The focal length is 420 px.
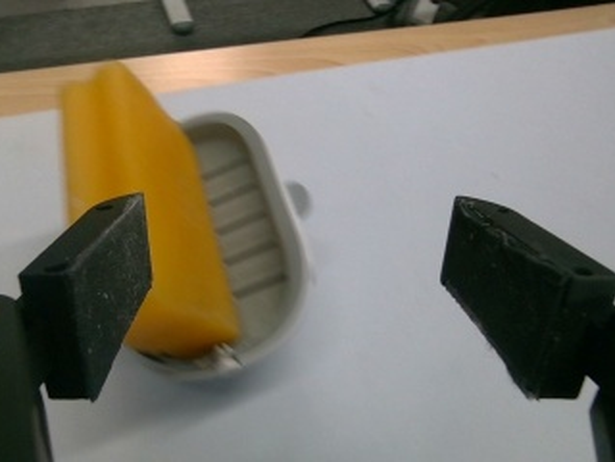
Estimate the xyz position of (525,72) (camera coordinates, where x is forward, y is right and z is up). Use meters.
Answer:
(0.386, 0.192, 0.141)

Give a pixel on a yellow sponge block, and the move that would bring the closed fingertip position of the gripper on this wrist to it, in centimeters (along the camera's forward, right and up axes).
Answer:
[177,243], offset (4.8, -5.1, -0.3)

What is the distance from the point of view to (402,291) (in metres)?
0.246

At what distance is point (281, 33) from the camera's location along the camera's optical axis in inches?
40.84

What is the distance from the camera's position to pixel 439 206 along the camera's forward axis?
0.284 meters

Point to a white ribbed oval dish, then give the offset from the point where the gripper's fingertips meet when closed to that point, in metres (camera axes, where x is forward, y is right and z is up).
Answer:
[258, 239], offset (0.088, -0.024, -0.002)

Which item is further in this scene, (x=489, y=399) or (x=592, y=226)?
(x=592, y=226)

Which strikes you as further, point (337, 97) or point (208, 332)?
point (337, 97)

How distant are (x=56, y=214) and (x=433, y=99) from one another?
0.283 meters

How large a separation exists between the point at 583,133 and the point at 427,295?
0.727ft

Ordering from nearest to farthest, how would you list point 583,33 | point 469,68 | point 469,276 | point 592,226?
point 469,276, point 592,226, point 469,68, point 583,33

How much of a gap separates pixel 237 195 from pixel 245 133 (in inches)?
1.34

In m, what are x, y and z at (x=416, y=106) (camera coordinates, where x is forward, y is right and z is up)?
(0.330, 0.083, 0.096)

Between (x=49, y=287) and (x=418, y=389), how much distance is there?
19.6 cm

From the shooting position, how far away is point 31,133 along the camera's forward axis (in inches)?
9.55

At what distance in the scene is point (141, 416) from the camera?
18.2cm

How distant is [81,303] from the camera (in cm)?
7.0

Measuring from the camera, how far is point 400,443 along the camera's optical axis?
0.668 ft

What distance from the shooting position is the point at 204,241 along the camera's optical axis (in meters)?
0.184
